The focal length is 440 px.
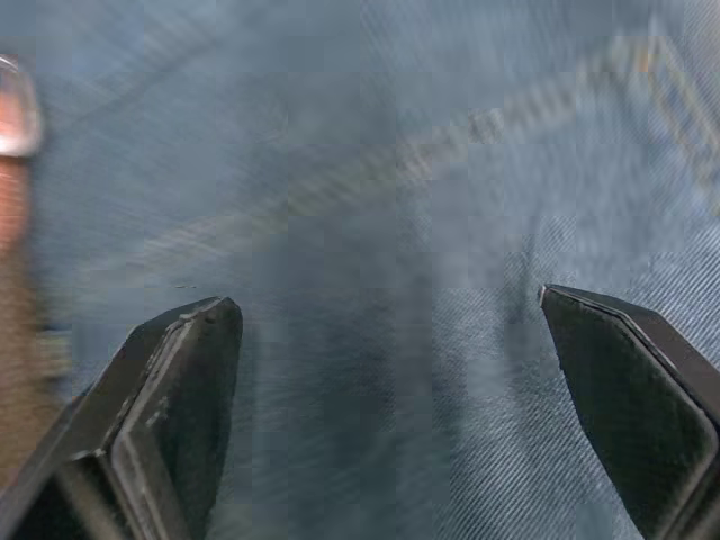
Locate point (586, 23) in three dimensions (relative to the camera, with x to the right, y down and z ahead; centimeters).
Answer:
(6.8, -6.9, 13.0)

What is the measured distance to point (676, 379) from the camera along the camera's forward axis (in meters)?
0.06

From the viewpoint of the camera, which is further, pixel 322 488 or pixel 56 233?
pixel 56 233

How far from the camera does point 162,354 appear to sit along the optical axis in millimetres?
68

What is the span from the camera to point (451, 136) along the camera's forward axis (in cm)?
13.0

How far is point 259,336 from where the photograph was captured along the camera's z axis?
119 mm

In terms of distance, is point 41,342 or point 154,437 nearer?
point 154,437

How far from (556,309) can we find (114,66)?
0.16 m

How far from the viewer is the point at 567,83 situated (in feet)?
0.41

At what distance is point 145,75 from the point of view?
6.09 inches

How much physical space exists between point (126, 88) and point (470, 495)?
0.16 m

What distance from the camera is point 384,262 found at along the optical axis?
121mm

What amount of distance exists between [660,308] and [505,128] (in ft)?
0.20

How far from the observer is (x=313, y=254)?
125 mm

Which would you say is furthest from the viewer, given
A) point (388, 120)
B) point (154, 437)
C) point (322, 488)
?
point (388, 120)

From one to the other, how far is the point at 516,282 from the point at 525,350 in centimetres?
1.7

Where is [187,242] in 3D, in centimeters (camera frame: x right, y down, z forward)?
(-5.0, -0.5, 13.3)

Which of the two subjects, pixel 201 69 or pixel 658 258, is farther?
pixel 201 69

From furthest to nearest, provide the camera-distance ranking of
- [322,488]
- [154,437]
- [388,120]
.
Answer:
[388,120]
[322,488]
[154,437]

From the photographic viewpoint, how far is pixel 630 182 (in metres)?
0.12

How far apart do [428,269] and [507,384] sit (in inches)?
1.37

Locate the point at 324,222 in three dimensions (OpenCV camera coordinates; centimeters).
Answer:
(-0.9, -1.1, 12.8)

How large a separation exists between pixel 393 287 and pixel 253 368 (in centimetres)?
4.2
